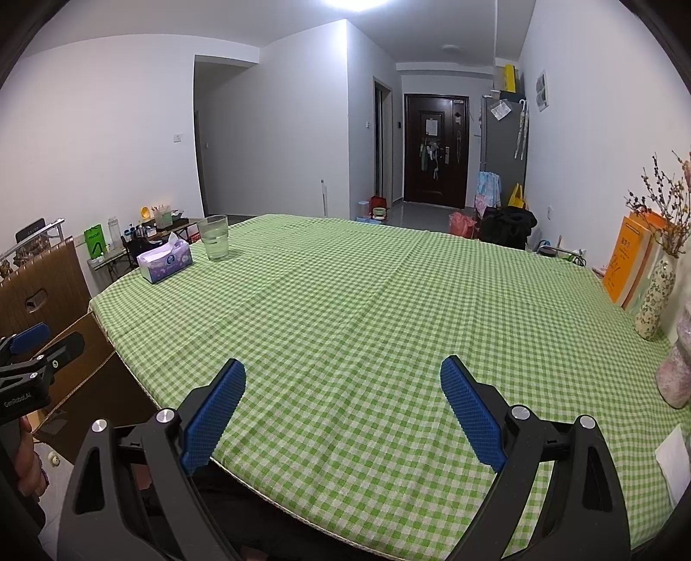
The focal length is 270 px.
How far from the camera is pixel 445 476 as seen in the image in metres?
0.194

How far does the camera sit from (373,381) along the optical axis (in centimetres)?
31.2

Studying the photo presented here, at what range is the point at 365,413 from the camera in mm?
272

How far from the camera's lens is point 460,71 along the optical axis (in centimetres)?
320.1

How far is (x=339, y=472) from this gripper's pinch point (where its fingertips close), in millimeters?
162

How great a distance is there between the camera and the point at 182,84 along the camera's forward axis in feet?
6.247

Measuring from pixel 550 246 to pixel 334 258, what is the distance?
1.078m

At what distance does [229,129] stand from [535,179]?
13.536 ft

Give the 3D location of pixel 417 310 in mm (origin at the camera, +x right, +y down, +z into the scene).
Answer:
(125, 43, 443)

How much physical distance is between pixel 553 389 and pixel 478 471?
0.571 feet

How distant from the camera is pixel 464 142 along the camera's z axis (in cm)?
396.5

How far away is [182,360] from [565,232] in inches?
72.74

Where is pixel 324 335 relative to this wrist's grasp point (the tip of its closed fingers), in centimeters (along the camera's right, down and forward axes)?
(-3.0, 3.9, 26.4)

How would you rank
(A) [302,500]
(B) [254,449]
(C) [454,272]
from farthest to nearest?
(C) [454,272] → (B) [254,449] → (A) [302,500]

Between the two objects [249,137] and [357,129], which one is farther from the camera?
[249,137]

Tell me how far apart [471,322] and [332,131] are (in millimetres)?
3006

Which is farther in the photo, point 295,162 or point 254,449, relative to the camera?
point 295,162

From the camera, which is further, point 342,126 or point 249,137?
point 249,137

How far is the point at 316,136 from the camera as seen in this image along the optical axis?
2.847 metres

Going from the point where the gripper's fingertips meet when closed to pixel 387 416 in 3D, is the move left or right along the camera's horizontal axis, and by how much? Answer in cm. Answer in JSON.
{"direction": "right", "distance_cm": 4.6}

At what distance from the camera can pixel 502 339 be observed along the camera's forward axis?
361mm

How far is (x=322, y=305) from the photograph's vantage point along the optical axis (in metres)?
0.463

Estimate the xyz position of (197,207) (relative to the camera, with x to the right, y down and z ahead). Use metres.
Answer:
(-1.742, -0.925, 2.710)

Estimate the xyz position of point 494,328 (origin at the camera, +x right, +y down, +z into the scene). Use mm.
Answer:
(247, 71, 386)

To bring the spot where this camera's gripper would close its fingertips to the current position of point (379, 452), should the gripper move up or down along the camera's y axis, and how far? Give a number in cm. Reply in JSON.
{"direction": "down", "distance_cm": 13.0}

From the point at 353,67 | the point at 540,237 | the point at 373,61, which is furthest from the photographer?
the point at 373,61

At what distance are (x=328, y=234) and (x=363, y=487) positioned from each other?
2.302 ft
